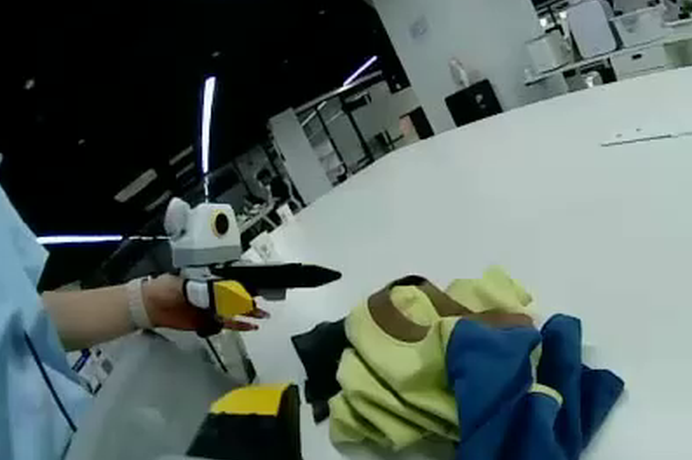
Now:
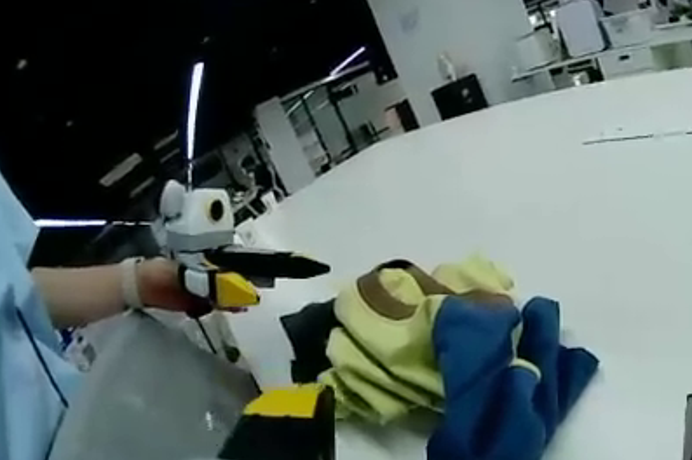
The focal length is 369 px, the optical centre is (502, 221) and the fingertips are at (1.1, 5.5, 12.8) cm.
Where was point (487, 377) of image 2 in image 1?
[504, 404]
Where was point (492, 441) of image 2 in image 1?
out of view
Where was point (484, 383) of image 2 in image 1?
[502, 411]
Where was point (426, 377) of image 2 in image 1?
[439, 404]
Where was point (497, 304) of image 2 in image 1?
[516, 324]
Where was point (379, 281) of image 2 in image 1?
[390, 300]
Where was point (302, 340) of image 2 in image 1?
[313, 361]
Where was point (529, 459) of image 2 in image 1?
out of view
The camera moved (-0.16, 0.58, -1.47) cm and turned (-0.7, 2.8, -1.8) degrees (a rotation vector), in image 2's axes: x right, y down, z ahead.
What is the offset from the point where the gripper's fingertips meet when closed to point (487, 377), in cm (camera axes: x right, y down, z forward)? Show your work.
Same point in image 1: (504, 404)
Lens distortion: too large to triangulate
Depth ~ 16.4 cm
Right of the camera ~ -0.7 cm
Down from the camera ~ 7.4 cm
From the fingertips = (right, down, depth) - fingertips = (-0.7, 7.4, 16.4) - (1.1, 5.5, 12.8) = (-1.8, 1.9, 3.6) cm
Between the fingers? no
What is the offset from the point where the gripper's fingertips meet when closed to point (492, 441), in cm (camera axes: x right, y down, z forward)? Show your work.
Same point in image 1: out of view, so can't triangulate
Depth ~ 13.7 cm
Right of the camera ~ -0.4 cm
Down from the camera ~ 9.4 cm
From the fingertips = (right, down, depth) - fingertips = (-0.4, 9.4, 13.7) - (1.1, 5.5, 12.8) = (-1.5, 3.9, 0.9) cm
Between the fingers? no
